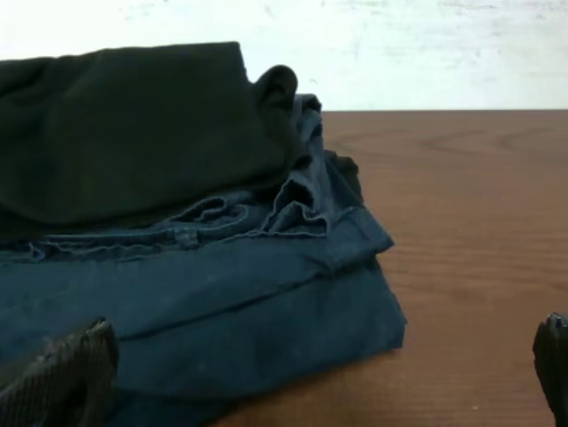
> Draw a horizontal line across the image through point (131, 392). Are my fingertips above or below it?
Above.
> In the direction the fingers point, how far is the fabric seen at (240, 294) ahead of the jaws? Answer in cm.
10.8 cm.
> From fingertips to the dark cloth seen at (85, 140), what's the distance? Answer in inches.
8.9 in.
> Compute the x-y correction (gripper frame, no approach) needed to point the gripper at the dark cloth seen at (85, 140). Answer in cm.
14.2 cm to the left, 2.1 cm down.
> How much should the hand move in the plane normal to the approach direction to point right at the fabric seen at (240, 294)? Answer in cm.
4.4 cm to the left, 8.1 cm down.
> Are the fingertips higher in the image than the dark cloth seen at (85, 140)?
No.
